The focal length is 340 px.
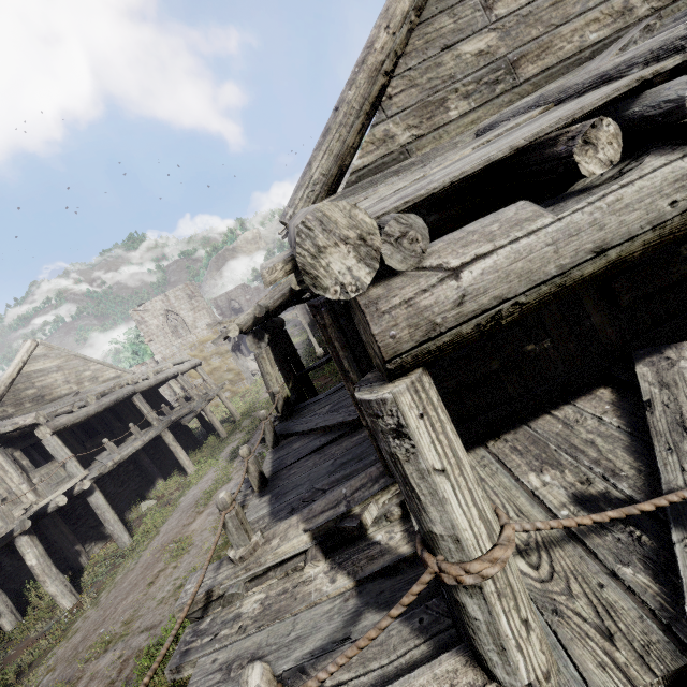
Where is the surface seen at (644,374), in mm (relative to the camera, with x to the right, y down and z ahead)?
(2905, 295, 3314)

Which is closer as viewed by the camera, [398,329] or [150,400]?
[398,329]

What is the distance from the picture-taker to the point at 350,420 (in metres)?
5.86

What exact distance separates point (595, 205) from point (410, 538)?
3036mm

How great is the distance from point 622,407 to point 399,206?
3.16 m

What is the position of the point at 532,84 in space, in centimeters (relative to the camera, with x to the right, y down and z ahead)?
(218, -298, 395)

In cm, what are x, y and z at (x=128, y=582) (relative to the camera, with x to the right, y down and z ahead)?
(-560, 621, 893)

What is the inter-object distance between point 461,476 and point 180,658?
11.6 ft

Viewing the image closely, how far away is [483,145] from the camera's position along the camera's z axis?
2561 mm

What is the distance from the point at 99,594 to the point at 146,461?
26.7ft

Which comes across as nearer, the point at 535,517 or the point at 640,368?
the point at 535,517

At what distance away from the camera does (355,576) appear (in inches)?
125

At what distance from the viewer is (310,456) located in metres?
5.73

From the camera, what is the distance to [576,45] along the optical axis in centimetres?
390

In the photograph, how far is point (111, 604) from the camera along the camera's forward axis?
8250mm

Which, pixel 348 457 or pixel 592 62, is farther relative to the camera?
pixel 348 457

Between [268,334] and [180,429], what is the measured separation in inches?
607

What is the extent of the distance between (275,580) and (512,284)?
3.82m

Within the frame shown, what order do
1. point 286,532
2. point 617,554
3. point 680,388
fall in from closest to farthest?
point 617,554 → point 680,388 → point 286,532

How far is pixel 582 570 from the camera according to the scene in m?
2.23

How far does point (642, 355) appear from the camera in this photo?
139 inches

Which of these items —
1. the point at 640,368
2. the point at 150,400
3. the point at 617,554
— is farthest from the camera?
the point at 150,400

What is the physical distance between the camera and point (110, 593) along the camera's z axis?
894 cm
